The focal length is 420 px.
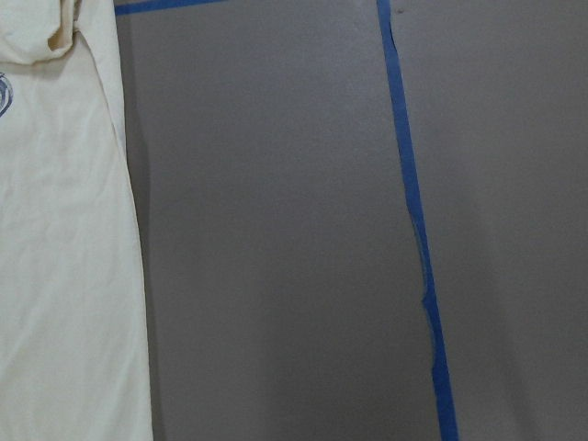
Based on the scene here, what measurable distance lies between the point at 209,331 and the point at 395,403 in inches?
4.92

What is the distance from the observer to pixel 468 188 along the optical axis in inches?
11.31

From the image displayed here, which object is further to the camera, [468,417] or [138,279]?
[138,279]

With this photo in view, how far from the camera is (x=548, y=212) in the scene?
27.9 cm

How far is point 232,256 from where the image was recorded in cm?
28.9

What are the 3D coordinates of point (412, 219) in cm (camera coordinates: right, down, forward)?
(7.8, 0.0, 28.5)

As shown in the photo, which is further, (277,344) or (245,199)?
(245,199)

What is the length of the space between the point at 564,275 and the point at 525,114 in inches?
4.46

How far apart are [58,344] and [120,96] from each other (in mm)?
186

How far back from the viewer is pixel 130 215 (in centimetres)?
30.2

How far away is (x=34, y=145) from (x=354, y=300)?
263 mm

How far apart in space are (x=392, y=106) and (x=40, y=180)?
0.864 feet

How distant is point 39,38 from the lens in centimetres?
33.3

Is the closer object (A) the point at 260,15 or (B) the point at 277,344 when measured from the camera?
(B) the point at 277,344

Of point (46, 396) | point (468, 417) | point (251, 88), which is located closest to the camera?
point (468, 417)

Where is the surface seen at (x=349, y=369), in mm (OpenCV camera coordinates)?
(34, 94, 265)

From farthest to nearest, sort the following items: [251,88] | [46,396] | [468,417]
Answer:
[251,88]
[46,396]
[468,417]

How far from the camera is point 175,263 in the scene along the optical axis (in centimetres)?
29.1

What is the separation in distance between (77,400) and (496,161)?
1.044ft

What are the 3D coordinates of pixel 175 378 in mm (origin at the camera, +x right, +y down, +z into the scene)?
(-77, 102, 272)

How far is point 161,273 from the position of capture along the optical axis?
0.290m

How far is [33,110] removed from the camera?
1.080 feet

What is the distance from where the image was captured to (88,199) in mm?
308
